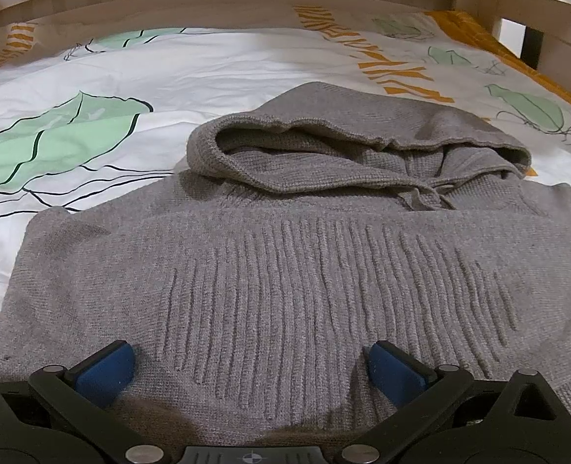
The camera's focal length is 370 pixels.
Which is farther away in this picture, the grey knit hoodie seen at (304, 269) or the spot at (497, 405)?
the grey knit hoodie seen at (304, 269)
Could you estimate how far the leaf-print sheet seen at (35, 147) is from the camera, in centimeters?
roughly 27.5 cm
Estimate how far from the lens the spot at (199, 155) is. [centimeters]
roughly 18.9 cm
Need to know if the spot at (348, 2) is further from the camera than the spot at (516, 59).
yes
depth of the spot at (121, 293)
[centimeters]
roughly 13.5 cm
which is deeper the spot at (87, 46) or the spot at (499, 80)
the spot at (87, 46)
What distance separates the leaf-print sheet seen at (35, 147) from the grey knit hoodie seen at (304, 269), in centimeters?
roughly 28.7 cm
